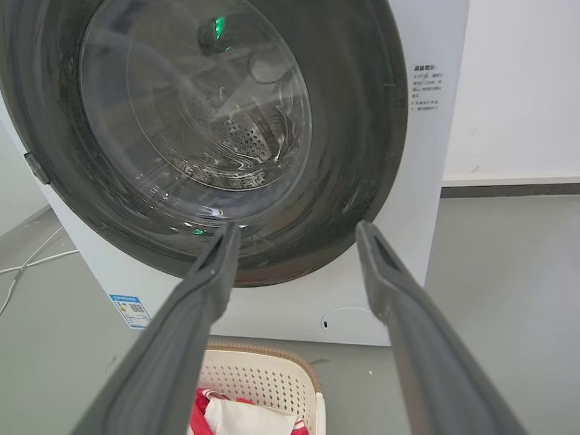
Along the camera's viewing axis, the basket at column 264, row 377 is 48.4 cm out.
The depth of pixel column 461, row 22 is 27.0 cm.
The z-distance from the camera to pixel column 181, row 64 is 37.0 cm.
